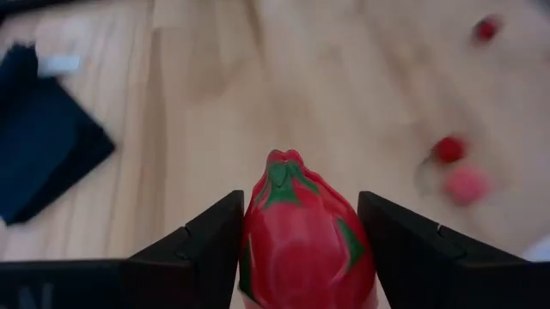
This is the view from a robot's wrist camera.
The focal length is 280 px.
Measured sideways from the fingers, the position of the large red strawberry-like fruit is 0.003 meters to the left.
